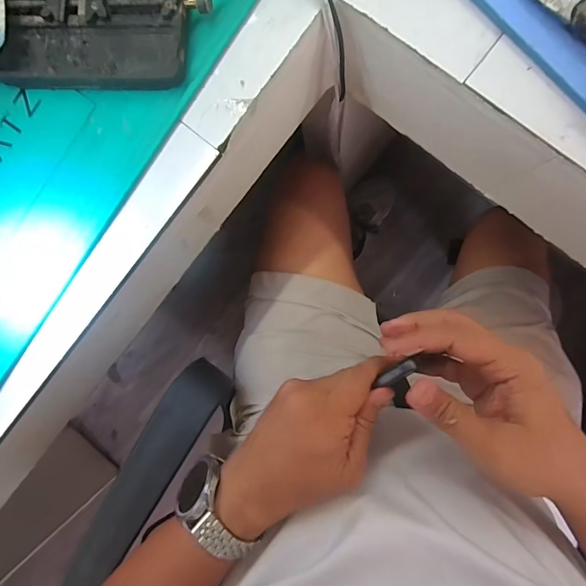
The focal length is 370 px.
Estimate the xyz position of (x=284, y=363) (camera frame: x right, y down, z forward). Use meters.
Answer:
(-0.010, 0.081, 0.431)

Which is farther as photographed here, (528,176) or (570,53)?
(528,176)

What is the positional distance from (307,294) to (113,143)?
0.258 m

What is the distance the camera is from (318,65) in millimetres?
322

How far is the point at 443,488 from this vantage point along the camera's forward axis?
0.952 ft

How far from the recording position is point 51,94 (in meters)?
0.282

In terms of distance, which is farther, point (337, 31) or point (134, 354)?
point (134, 354)

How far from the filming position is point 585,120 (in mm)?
246

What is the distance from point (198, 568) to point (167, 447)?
0.124 meters

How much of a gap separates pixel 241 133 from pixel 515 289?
420mm

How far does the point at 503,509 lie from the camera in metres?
0.288

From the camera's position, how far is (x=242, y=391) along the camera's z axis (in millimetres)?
465

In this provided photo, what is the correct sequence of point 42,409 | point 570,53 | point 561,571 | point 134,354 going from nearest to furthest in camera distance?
point 570,53 → point 561,571 → point 42,409 → point 134,354

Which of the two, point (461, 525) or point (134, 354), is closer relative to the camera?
point (461, 525)

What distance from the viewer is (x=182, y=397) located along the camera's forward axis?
0.386 m

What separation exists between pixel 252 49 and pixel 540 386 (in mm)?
305

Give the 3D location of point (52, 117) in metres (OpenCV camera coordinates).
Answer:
(-0.187, -0.136, 0.284)

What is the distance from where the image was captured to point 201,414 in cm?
39.6

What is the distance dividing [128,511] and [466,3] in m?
0.532

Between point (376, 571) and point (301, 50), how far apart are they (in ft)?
1.186

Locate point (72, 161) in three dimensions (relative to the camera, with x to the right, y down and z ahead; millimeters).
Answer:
(-170, -101, 283)

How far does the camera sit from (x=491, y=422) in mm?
232

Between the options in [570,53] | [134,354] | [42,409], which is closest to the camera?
[570,53]
